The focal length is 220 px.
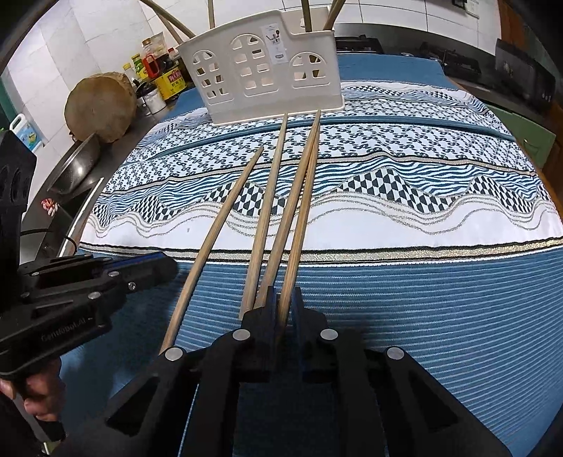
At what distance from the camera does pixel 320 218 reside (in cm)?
15.7

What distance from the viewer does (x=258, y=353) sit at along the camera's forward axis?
70mm

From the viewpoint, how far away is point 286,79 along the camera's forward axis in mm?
213

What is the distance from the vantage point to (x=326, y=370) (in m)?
0.063

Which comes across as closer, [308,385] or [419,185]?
[308,385]

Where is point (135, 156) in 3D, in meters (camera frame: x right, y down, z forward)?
(-0.274, -0.139, 0.327)

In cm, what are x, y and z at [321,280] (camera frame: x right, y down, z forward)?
(2.5, 3.2, 13.1)

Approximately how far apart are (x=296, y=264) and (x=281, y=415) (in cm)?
9.6

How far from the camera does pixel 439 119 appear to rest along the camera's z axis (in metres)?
0.190

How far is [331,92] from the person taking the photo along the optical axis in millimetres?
221

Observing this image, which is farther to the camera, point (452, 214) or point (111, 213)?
point (111, 213)

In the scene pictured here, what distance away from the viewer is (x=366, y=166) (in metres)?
0.177

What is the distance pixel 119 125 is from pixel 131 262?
0.736 metres

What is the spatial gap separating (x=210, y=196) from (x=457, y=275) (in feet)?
0.715

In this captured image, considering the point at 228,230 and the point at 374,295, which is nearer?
the point at 374,295

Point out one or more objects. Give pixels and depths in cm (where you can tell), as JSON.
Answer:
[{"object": "metal bowl", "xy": [75, 164]}, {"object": "round wooden block", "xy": [102, 105]}, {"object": "holder", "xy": [264, 73], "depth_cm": 20.8}]

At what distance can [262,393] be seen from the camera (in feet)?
0.321

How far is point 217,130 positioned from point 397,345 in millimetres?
314
